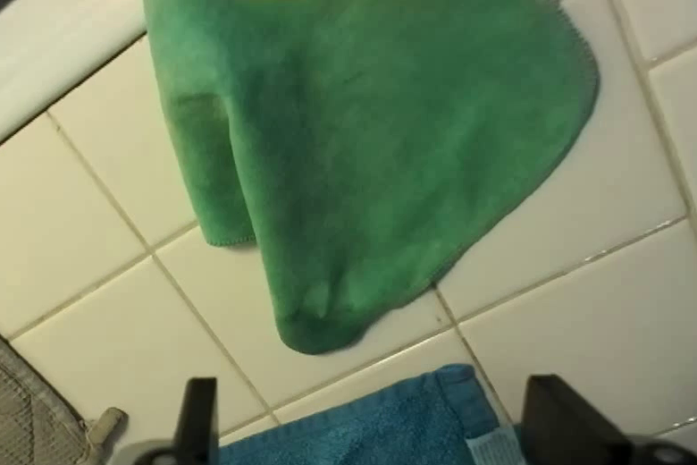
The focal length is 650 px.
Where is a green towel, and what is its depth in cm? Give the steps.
Position in the image: (378, 116)
Edge pixels: (184, 176), (546, 176)
Size in pixels = 546 - 184 = 362 px
Physical size ≈ 15.9 cm
Depth = focal length · physical size / size in pixels = 650 · 15.9 / 362 = 28.5 cm
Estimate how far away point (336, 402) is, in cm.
36.2
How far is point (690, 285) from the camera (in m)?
0.305
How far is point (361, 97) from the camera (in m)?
0.276
